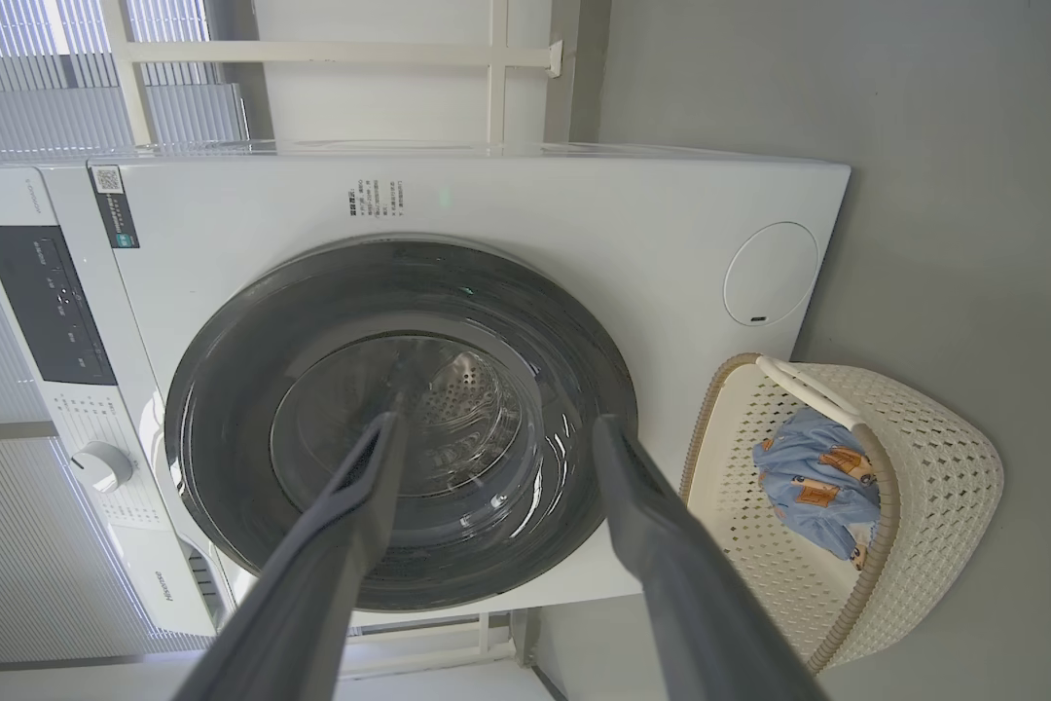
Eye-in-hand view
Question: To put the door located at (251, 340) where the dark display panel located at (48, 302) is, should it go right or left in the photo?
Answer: Left

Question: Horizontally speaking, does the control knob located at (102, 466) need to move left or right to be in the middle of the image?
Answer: Right

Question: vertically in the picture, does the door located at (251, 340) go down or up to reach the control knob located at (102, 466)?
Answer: Down

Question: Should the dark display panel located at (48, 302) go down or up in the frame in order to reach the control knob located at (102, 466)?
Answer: Down

